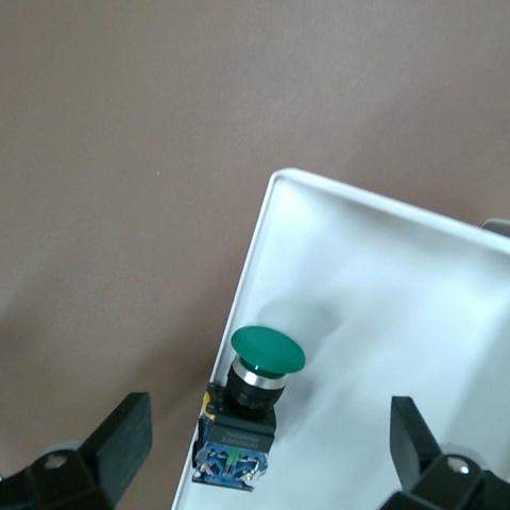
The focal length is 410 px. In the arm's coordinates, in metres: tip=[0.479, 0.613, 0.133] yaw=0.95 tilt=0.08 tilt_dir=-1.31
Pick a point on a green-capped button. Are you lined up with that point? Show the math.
Green-capped button: pixel (267, 350)
Spot straight below the gripper: (281, 366)
Error right in the image: about -0.008 m
Error up in the image: about 0.006 m
Image right, in the arm's axes = (cos(yaw), sin(yaw)) = (cos(0.95), sin(0.95)) = (0.582, 0.813)
Image up, in the arm's axes = (-sin(yaw), cos(yaw)) = (-0.813, 0.582)
Move = error right * image right + error up * image up = -0.008 * (0.582, 0.813) + 0.006 * (-0.813, 0.582) = (-0.010, -0.003) m
Target = tip + move = (0.479, 0.613) + (-0.010, -0.003) = (0.469, 0.610) m
Distance to move = sqrt((-0.010)^2 + (-0.003)^2) = 0.010 m
Lined up (within 0.02 m)? 0.010 < 0.02, so yes
